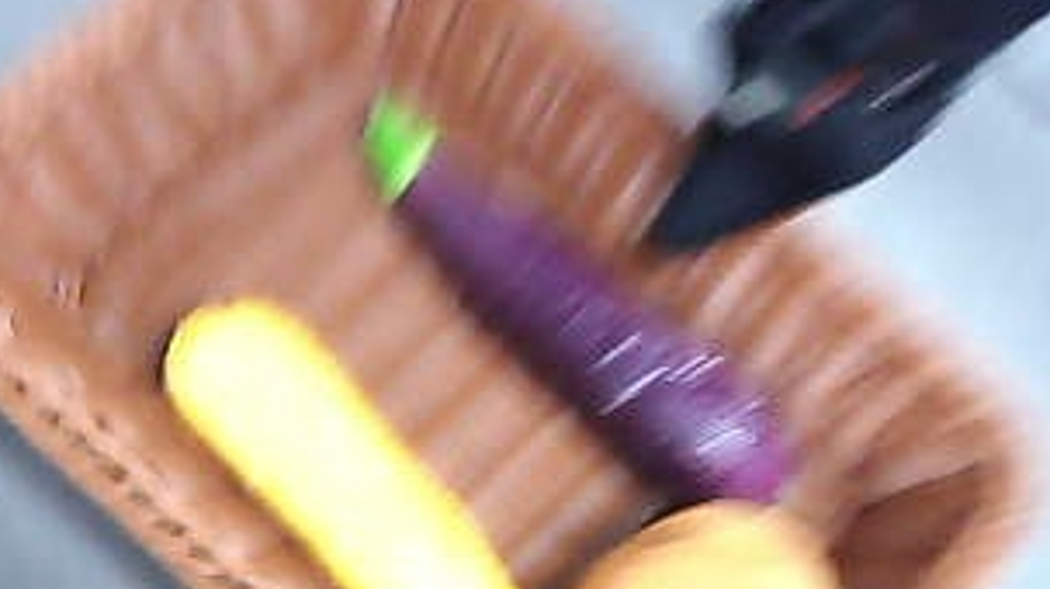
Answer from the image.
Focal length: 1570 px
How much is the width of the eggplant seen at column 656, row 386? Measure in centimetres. I'd say 4.2 cm.
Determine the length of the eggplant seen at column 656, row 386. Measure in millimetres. Around 219 mm long.
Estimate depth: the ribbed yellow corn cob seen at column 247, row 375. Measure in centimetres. Approximately 53.1 cm.
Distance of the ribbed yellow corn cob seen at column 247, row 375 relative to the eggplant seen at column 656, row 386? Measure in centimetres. approx 14.5 cm
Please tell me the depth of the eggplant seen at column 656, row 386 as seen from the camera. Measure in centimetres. Roughly 56.7 cm.
